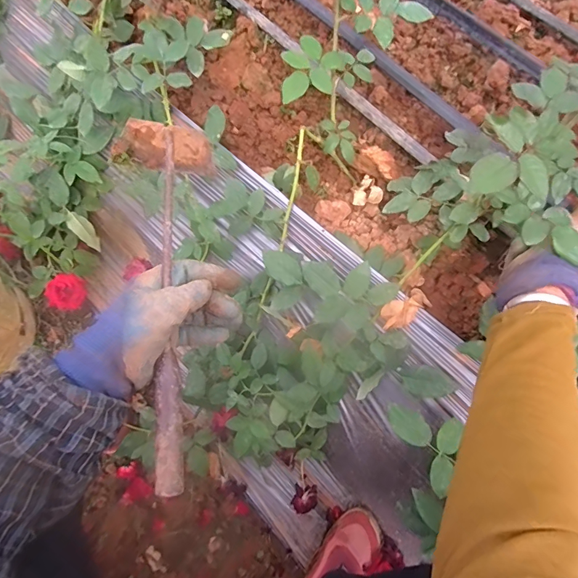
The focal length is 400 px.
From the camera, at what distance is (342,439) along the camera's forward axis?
625 mm

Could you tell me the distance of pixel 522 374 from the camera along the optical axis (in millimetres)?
319

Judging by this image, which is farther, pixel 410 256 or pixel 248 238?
pixel 248 238

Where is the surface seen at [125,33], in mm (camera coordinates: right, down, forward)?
(-274, -428, 667)

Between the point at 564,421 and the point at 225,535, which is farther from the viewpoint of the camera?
the point at 225,535

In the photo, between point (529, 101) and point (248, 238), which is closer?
point (529, 101)

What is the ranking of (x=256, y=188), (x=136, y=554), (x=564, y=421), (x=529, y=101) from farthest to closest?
(x=136, y=554) > (x=256, y=188) > (x=529, y=101) > (x=564, y=421)

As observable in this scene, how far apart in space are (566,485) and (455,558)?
8.6cm

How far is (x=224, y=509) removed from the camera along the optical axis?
27.54 inches

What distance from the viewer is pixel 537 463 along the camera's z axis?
0.863ft

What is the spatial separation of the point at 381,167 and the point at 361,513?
0.555 meters

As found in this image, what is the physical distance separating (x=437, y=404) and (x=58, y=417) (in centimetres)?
43.2

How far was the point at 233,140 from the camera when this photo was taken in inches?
24.66

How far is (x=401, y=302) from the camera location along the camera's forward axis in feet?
1.701

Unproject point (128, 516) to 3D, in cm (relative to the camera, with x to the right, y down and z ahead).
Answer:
(-28.6, 40.6, 70.8)

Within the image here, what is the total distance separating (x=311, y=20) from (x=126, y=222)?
1.541ft

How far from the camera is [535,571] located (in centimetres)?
21.5

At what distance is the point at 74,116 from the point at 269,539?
0.791m

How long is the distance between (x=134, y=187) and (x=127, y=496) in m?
0.545

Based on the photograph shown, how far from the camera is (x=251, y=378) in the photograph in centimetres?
59.9

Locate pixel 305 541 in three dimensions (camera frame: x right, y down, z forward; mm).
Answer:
(27, 419, 658)

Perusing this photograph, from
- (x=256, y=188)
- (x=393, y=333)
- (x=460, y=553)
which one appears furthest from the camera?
(x=256, y=188)

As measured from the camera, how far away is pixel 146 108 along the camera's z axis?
2.043 ft
